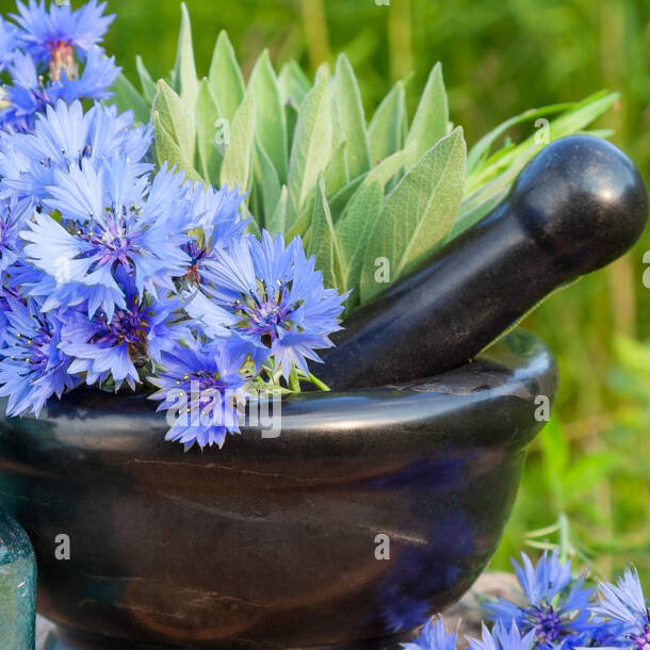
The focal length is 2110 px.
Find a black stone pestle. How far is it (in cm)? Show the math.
Position in the image: (496, 267)
Endpoints: (332, 387), (634, 165)
Span in pixels = √((634 − 332)² + (387 − 165)²) = 375 px
Real span ≈ 8.8 cm
Distance from the camera = focal length × real span ÷ span in pixels = 2110 × 8.8 ÷ 375 = 49.5 cm
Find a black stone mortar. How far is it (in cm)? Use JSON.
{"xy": [314, 481], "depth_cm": 46.9}
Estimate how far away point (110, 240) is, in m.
0.454
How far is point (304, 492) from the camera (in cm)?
47.2
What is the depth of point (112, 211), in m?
0.457
